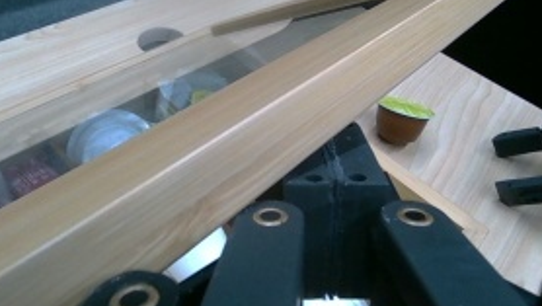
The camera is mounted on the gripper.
Operator: Tell me if the spot at (482, 232) is nearer to the camera than 35 cm.
Robot: yes
Operator: Depth check: which is nearer the camera, the spot at (517, 193) or the spot at (486, 59)?
Robot: spot at (517, 193)
Operator: Estimate how far from the lens the spot at (100, 51) is. Use cm.
Robot: 40.4
Operator: Along the camera's depth axis, how much farther is the spot at (100, 67) than the spot at (388, 234)? Use cm.
Robot: 32.1
Operator: If you measured straight from the spot at (219, 160) to the spot at (486, 59) with a ruler, what would you get? Use cm.
Robot: 95.1
